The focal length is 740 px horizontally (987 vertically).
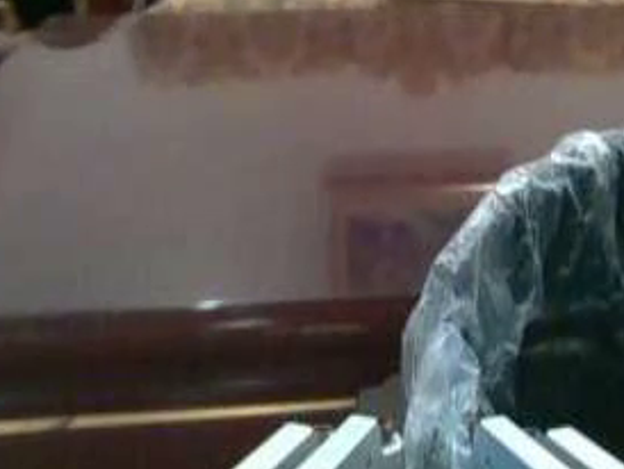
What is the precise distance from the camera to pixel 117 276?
0.715 meters

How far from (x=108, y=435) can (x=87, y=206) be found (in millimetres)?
192

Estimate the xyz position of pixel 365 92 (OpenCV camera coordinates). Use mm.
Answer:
(79, -157, 1067)

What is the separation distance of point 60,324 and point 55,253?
93mm

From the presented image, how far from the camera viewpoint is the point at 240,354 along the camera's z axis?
27.15 inches

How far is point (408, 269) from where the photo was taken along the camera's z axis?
707 millimetres

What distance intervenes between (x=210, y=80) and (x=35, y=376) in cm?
51.2

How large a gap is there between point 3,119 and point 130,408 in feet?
1.431

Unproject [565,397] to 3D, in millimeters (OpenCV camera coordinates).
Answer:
(97, 46, 278)

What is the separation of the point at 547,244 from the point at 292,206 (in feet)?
1.835

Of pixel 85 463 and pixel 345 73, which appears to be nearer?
pixel 85 463

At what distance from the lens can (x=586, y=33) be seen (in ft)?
4.245

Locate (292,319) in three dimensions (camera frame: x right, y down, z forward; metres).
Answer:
(-0.016, 0.056, 0.673)

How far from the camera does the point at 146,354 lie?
68.5 centimetres

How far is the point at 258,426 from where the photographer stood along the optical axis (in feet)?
2.430

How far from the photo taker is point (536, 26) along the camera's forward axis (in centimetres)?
132.6

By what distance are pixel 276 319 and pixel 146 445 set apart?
0.181 metres

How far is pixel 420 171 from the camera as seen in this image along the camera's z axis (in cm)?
86.7

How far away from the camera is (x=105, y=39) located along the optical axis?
1.287m
